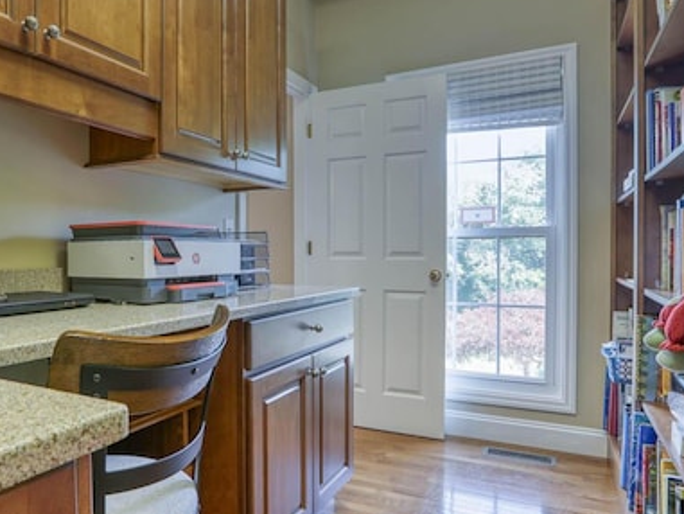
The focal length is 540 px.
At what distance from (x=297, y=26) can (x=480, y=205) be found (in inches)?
57.5

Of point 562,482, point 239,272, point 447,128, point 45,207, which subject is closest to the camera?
point 45,207

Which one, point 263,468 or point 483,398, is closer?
point 263,468

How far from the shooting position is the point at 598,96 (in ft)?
9.46

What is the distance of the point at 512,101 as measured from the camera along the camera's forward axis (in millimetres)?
2992

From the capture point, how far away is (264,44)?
2.07 m

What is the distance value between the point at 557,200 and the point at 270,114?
162cm

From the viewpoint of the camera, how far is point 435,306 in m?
2.99

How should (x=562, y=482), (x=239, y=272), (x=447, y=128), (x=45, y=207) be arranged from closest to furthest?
(x=45, y=207), (x=239, y=272), (x=562, y=482), (x=447, y=128)

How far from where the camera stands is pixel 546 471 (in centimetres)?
269

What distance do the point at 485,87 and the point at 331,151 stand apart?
34.4 inches

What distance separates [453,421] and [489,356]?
0.41m

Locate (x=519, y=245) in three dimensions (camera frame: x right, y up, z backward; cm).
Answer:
(91, 6, -306)

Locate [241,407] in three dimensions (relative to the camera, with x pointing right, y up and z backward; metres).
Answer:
(-0.28, -0.41, -1.44)

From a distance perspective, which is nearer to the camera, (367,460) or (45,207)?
(45,207)

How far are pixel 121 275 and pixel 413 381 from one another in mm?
1993

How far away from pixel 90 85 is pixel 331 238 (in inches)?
80.3

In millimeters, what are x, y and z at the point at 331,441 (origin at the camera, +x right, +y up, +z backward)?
(-49, -667, -1971)

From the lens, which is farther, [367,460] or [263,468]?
[367,460]

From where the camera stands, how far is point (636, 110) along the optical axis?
200cm

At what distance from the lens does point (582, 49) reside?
291 cm

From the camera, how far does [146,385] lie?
0.76m

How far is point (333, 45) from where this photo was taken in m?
3.35
